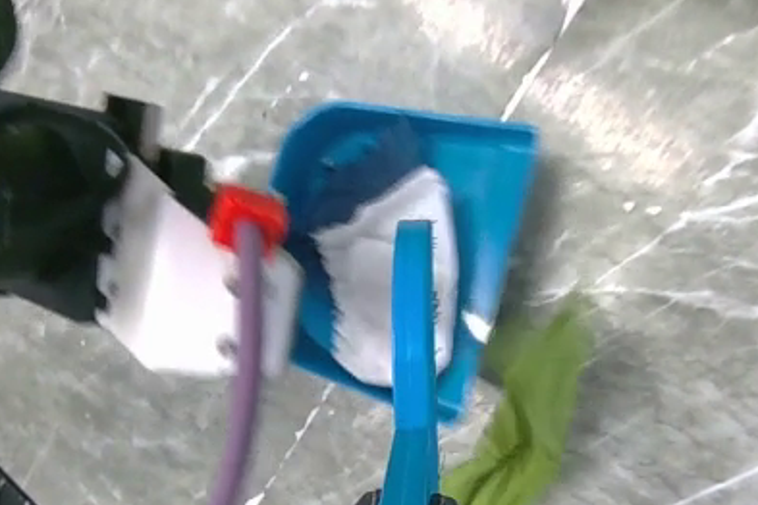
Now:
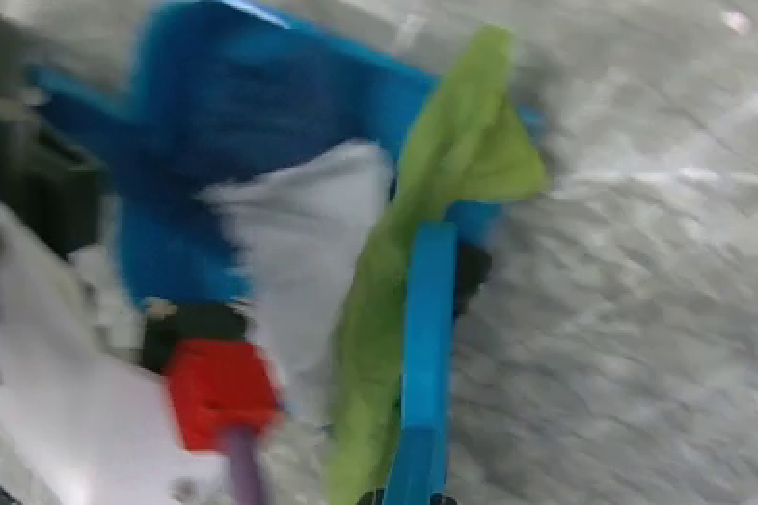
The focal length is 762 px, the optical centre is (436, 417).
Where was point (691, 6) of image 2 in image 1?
[605, 198]
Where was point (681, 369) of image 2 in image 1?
[613, 412]
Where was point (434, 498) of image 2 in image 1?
on the gripper
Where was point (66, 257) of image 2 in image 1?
moved
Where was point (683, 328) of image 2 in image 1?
[613, 385]
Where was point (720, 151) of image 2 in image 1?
[626, 275]
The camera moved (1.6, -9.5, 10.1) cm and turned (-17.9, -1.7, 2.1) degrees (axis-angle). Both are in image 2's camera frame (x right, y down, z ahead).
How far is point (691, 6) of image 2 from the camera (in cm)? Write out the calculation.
Match in image 1: (605, 198)
Lens distortion: small
Without the rotation = (605, 198) rotated by (17.9, 1.7, -2.1) degrees = (644, -107)
Shift in y = -107 − 6 = -113 px
Pixels from centre = -107 − 417 = -524 px
Depth = (focal length × move down − pixels from centre × move ahead) / shift = (762 × (-9.5) − (-524) × 10.1) / (-113) = (-7239 − (-5292.4)) / (-113) = -1946.6 / (-113) = 17.2 cm
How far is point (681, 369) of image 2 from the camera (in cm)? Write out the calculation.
Match in image 1: (613, 412)
Lens distortion: small
Without the rotation = (613, 412) rotated by (17.9, 1.7, -2.1) degrees = (643, 157)
Shift in y = 157 − 369 = -212 px
Pixels from centre = 157 − 417 = -260 px
Depth = (focal length × move down − pixels from centre × move ahead) / shift = (762 × (-9.5) − (-260) × 10.1) / (-212) = (-7239 − (-2626)) / (-212) = -4613 / (-212) = 21.8 cm
